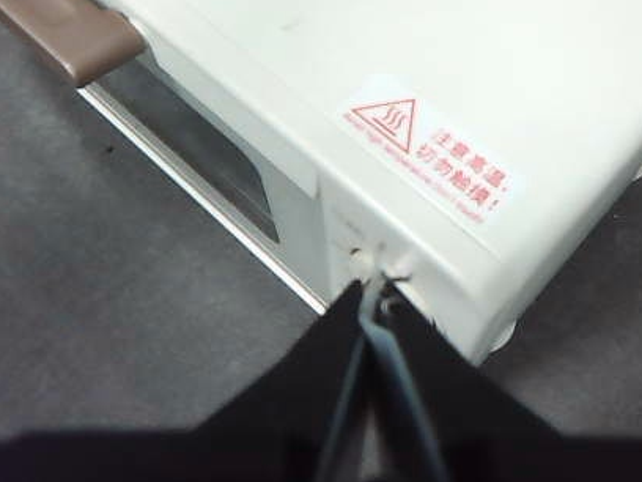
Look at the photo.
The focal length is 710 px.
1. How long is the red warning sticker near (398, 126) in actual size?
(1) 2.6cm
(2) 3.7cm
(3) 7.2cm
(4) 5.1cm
4
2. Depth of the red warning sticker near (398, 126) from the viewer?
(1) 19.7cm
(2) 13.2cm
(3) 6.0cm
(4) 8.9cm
1
